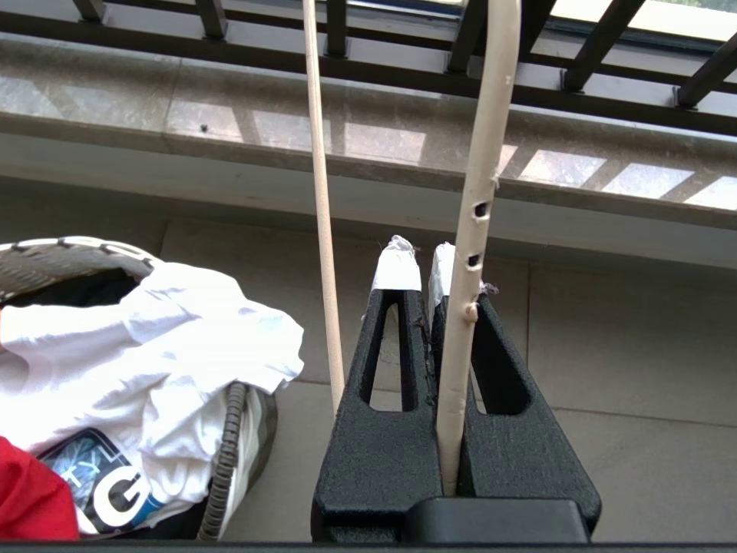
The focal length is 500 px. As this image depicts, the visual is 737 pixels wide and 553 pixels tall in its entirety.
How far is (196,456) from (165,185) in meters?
0.427

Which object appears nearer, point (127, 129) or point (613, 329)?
point (127, 129)

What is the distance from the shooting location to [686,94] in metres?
0.496

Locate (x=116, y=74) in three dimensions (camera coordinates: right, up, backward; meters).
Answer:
(-0.276, 0.222, -0.554)

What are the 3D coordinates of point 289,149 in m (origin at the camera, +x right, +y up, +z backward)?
(-0.085, 0.137, -0.544)

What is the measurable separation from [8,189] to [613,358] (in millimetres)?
959

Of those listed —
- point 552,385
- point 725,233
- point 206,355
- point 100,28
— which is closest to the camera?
point 206,355

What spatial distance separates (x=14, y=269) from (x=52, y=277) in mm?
29

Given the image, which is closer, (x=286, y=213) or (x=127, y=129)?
(x=127, y=129)

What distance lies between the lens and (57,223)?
787mm

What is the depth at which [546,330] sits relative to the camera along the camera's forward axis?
2.529 ft

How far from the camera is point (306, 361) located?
29.73 inches

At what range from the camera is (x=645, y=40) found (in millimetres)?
525

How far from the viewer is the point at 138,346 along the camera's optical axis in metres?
0.410

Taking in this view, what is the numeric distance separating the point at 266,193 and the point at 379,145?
0.651ft

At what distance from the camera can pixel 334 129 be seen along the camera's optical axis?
0.550m

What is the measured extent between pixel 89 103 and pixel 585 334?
73.1cm

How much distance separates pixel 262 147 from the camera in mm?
544

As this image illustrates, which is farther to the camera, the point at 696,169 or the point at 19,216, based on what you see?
the point at 19,216

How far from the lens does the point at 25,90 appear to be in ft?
1.791

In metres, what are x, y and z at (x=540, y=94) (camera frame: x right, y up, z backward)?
(0.179, 0.189, -0.515)

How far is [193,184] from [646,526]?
79.5 cm

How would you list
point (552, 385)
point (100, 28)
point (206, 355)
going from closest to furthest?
point (206, 355) < point (100, 28) < point (552, 385)
